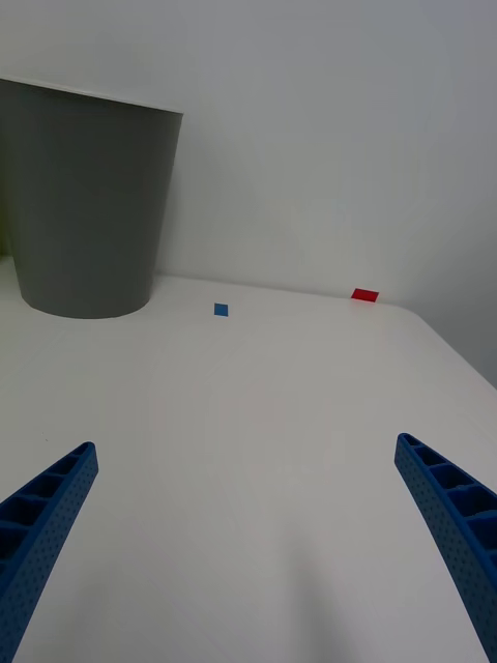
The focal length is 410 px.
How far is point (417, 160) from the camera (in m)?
0.563
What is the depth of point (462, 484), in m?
0.124
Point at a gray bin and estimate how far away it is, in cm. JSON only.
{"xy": [88, 207], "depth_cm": 41.4}
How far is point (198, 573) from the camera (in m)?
0.224
